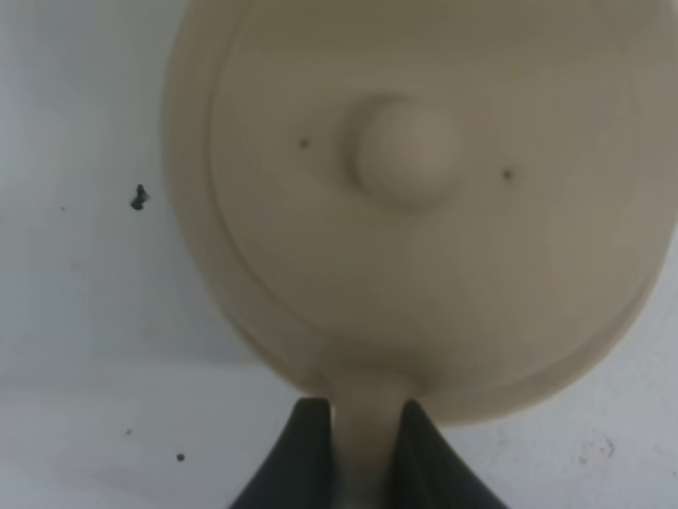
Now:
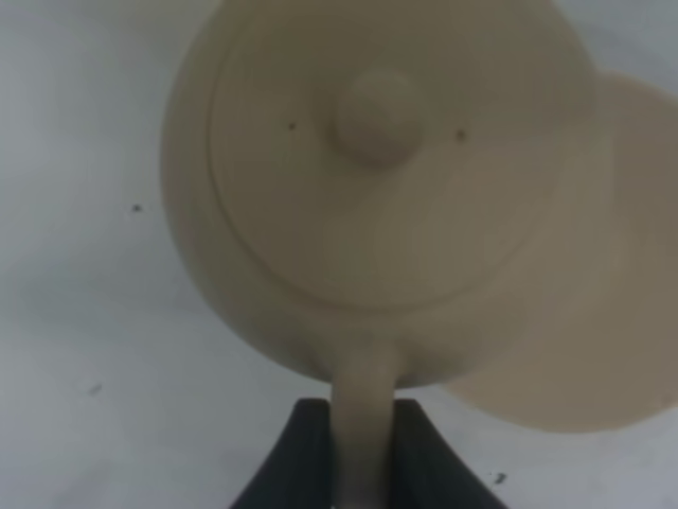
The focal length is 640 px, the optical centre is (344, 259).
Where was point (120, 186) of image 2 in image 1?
out of view
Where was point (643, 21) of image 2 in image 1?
out of view
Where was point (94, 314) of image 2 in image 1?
out of view
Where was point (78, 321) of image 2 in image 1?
out of view
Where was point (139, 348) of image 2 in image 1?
out of view
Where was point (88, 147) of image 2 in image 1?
out of view
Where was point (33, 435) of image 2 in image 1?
out of view
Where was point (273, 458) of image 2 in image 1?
on the gripper
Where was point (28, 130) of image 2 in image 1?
out of view
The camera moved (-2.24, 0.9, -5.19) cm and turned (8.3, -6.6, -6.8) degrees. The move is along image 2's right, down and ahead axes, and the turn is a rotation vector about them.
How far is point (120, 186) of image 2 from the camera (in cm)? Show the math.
In image 1: out of view, so can't triangulate
Depth by eye ≈ 21.7 cm
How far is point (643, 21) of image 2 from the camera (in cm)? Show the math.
In image 1: out of view, so can't triangulate
Depth by eye ≈ 19.1 cm
